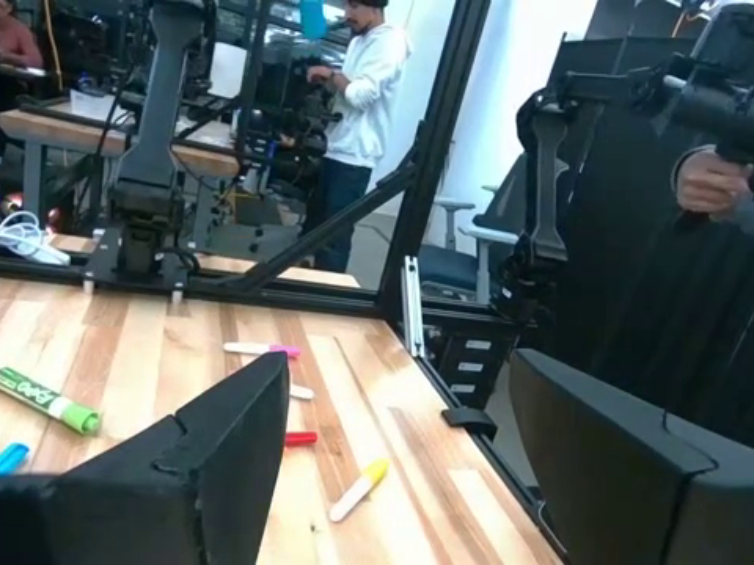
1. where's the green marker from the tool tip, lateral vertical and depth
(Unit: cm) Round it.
Roughly 30 centimetres left, 16 centimetres down and 27 centimetres forward.
